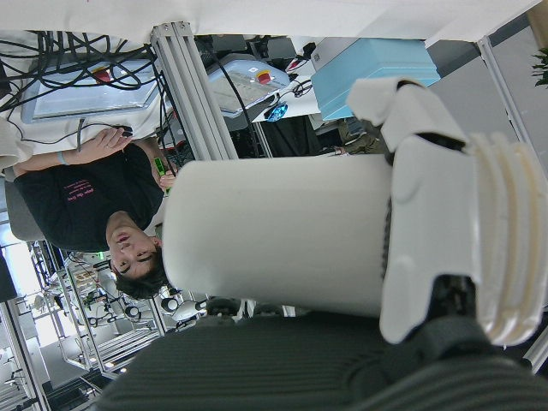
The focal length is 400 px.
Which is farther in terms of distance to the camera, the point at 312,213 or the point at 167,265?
the point at 167,265

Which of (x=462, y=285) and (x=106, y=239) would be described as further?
(x=106, y=239)

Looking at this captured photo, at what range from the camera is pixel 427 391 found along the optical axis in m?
0.071

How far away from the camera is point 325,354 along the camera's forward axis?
9.3cm

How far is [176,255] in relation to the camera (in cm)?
12.7

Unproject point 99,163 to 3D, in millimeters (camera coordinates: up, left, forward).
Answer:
(158, 623, 1410)

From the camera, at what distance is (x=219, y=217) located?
120mm

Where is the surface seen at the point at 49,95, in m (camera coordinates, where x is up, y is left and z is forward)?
(0.225, 0.451, 0.790)

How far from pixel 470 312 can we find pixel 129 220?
1462 millimetres

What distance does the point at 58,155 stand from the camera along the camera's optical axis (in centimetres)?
117.9

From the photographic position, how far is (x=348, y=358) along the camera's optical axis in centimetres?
9.2

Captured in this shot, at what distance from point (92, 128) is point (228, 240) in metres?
1.104

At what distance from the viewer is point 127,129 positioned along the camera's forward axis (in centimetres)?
115.5

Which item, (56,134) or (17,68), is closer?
(17,68)

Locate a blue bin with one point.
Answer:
(377, 73)

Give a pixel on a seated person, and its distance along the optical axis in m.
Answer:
[93, 215], 1.388 m

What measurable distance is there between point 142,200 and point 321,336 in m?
1.485

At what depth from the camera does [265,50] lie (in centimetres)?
90.1
